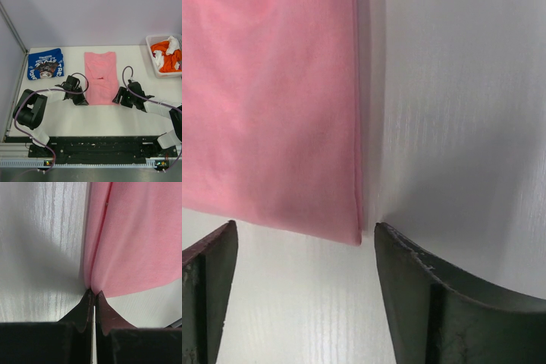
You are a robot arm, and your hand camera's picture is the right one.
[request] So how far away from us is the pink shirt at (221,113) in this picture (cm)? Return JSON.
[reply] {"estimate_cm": 16.8}
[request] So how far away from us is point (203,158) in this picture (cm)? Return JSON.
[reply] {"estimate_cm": 18.2}
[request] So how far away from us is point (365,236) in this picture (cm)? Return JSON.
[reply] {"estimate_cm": 15.5}
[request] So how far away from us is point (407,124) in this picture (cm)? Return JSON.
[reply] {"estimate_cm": 13.4}
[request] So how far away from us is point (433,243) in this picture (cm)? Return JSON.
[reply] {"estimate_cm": 14.3}
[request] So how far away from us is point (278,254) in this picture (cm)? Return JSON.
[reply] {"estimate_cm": 18.2}
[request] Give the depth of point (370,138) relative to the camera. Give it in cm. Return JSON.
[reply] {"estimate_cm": 14.1}
